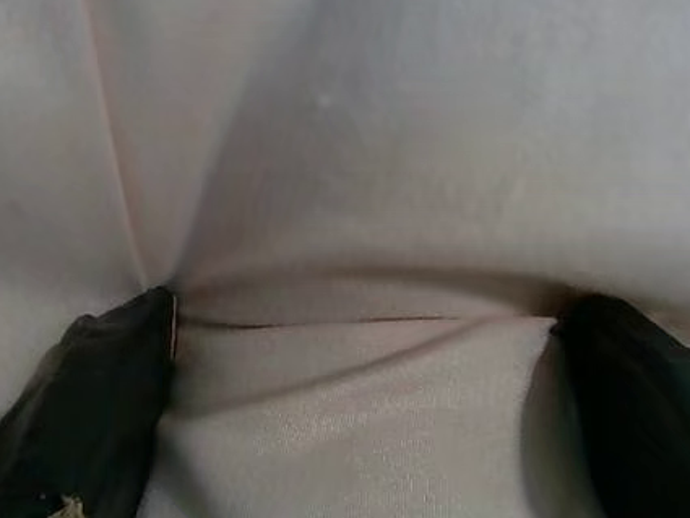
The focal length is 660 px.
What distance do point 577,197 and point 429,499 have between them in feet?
0.15

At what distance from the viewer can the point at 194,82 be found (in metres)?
0.07

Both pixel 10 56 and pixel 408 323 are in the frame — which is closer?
pixel 10 56

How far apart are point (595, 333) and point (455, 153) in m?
0.03

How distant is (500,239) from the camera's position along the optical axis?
0.09 m

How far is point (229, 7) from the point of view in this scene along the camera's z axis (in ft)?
0.23

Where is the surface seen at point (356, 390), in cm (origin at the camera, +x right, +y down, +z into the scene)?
(0.1, 1.8, 9.0)

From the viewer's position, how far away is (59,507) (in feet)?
0.21

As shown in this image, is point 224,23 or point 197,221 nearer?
point 224,23

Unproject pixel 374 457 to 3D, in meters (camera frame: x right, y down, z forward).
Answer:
(0.004, 0.026, 0.087)

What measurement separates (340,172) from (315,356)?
0.03 meters

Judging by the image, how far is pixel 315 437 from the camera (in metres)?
0.09

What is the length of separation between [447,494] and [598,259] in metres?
0.04

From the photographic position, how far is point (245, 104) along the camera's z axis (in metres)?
0.07

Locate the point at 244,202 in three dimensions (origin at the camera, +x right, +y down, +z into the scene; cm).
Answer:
(-1.4, -0.8, 8.8)

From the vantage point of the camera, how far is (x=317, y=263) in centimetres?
9.4

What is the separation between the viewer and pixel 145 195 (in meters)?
0.09

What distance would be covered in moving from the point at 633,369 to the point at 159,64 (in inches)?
2.70

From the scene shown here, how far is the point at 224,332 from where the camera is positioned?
0.337 feet
